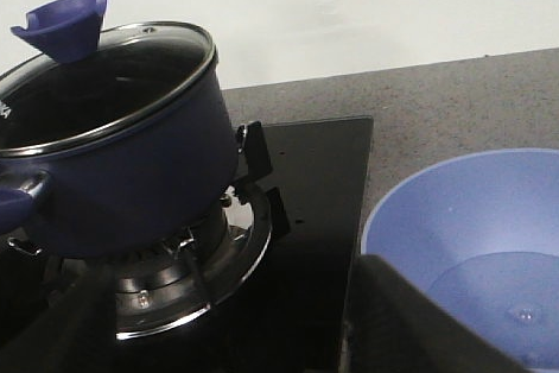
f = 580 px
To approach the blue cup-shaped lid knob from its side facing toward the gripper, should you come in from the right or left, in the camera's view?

right

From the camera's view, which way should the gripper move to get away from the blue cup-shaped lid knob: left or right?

right

